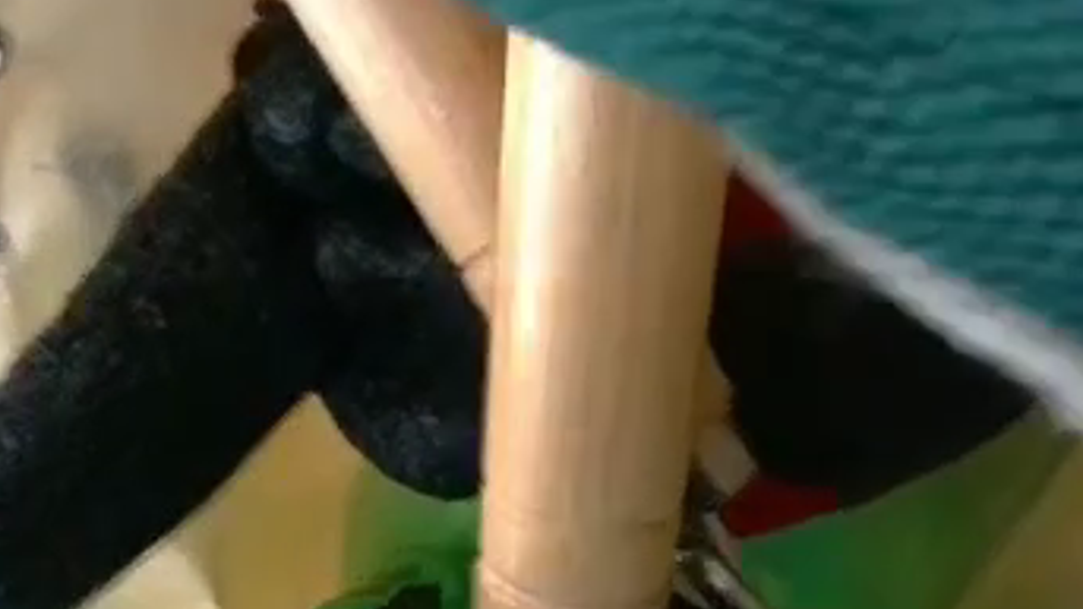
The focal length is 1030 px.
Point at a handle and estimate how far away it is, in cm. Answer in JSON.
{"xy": [610, 159], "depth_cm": 7.4}
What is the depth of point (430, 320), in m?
0.107
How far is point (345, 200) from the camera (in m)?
0.105
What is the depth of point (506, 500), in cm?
8.6
